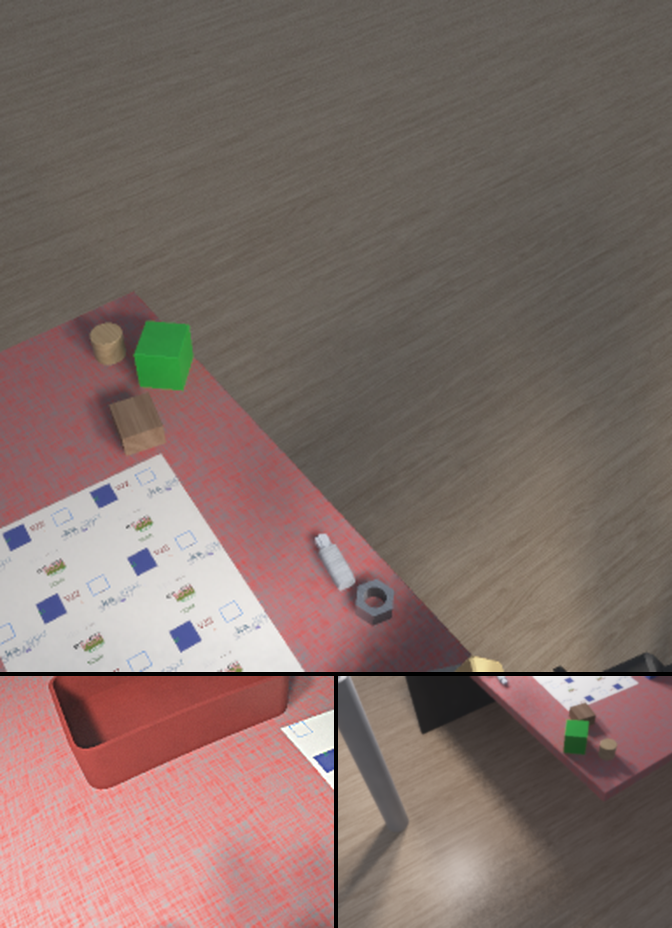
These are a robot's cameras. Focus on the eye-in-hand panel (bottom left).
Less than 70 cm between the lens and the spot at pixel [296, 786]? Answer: yes
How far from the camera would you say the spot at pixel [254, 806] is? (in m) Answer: 0.286 m
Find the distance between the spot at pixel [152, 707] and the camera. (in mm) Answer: 375 mm
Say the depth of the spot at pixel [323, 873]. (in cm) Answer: 24.2 cm
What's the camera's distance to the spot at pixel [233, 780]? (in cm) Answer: 30.5 cm
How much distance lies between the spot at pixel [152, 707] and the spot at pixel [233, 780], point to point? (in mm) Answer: 123 mm
